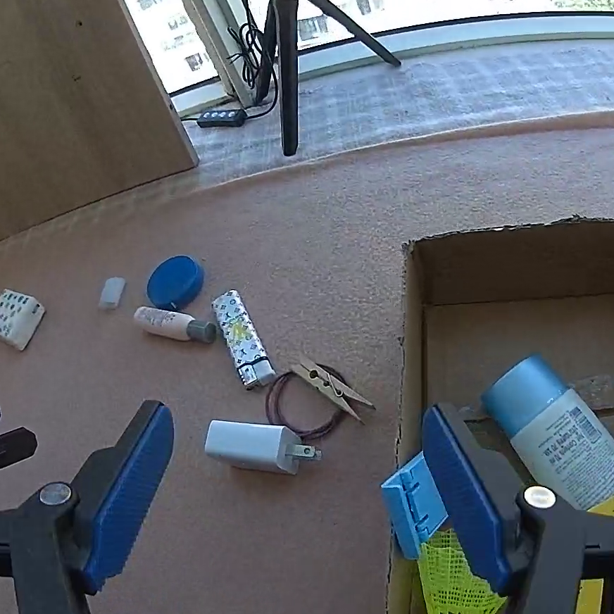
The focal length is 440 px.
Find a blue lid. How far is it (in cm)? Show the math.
Position in the image: (178, 280)
Edges: (153, 305), (196, 262)
Size in pixels = √((196 − 153)² + (305 − 262)²) = 61 px
Actual size ≈ 5.2 cm
Distance from the camera = focal length × actual size / size in pixels = 440 × 5.2 / 61 = 37.5 cm
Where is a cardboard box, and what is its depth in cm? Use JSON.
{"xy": [608, 299], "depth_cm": 23.1}
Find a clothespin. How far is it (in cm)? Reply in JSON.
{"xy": [334, 389], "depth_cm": 25.3}
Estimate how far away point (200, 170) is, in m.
0.463
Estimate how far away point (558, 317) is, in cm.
23.9
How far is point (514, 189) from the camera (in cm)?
31.0
